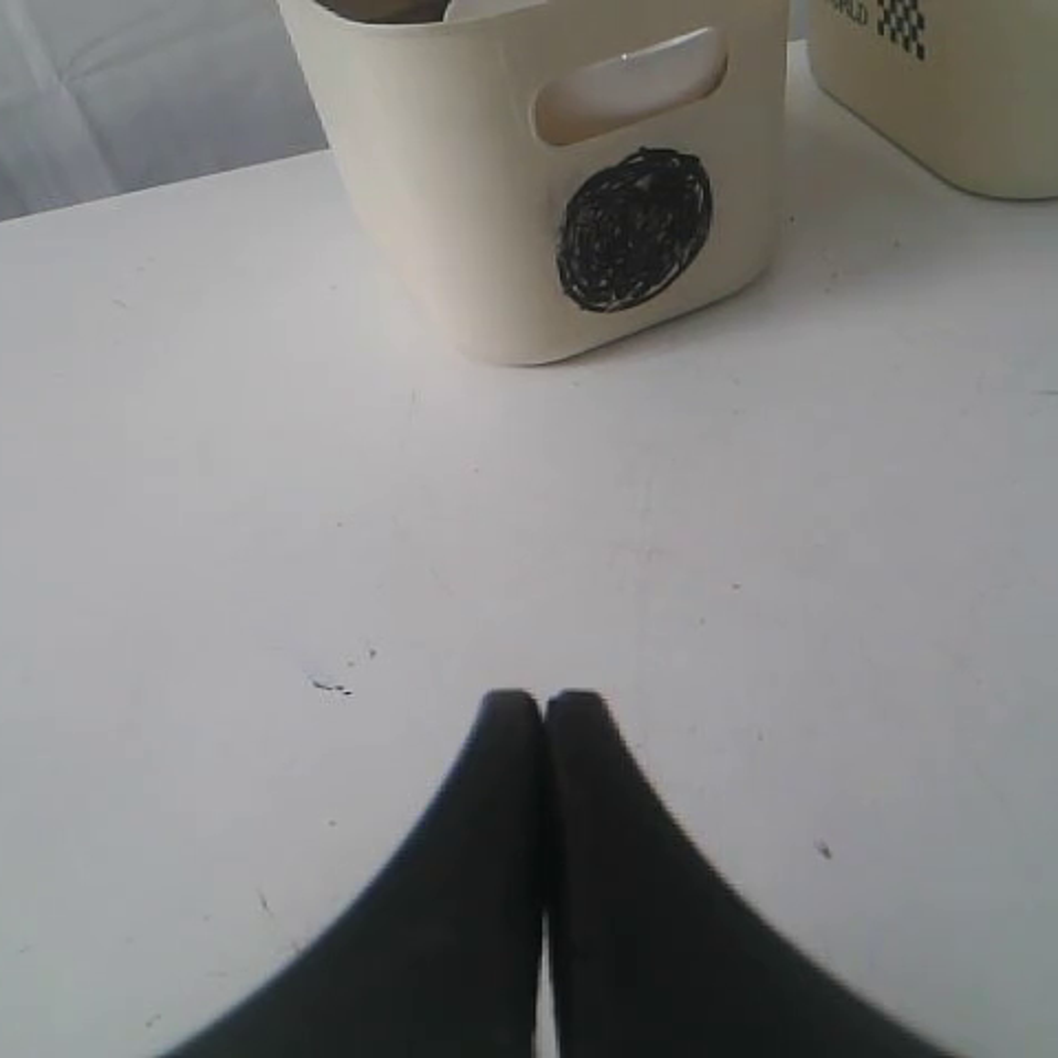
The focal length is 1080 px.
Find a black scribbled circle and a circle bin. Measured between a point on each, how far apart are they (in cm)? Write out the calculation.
Black scribbled circle: pixel (635, 225), depth ≈ 43.0 cm
Circle bin: pixel (547, 236), depth ≈ 41.8 cm
Difference in the image plane ≈ 3.6 cm
Depth difference = 43.0 - 41.8 = 1.2 cm
Straight-line distance = √(difference in the image plane² + depth difference²) = √(3.6² + 1.2²) = 3.8 cm
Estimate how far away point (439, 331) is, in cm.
50.7
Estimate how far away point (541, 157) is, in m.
0.395
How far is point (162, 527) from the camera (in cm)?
42.5
